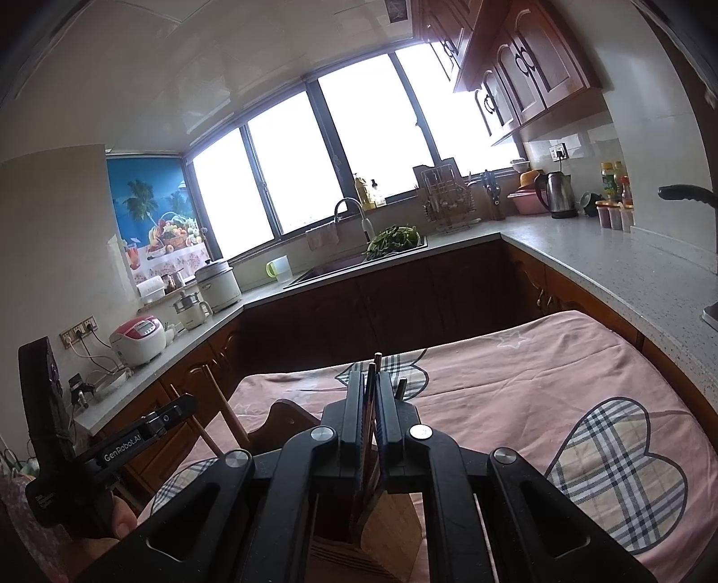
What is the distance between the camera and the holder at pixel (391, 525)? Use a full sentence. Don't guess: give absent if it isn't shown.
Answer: The depth of the holder at pixel (391, 525) is 0.14 m.
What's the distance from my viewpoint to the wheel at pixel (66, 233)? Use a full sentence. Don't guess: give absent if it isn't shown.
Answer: absent
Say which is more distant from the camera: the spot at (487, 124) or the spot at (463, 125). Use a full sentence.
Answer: Of the spot at (487, 124) and the spot at (463, 125), the more remote from the camera is the spot at (463, 125).
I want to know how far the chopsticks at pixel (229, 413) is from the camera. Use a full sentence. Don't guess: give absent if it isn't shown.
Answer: The chopsticks at pixel (229, 413) lies at roughly 0.22 m from the camera.
